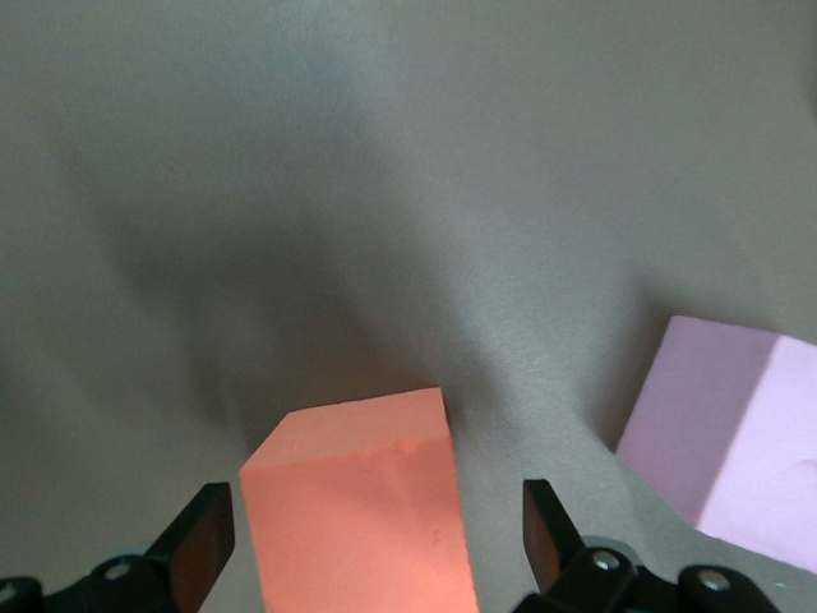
lateral move to align with the pink block located at column 721, row 428:
10.4 centimeters right
pre-approach end effector alignment for the orange block located at column 350, row 485:
0.6 centimeters left; 1.5 centimeters up
Vertical direction from the gripper axis to the pink block located at column 721, row 428 in wrist view:
up
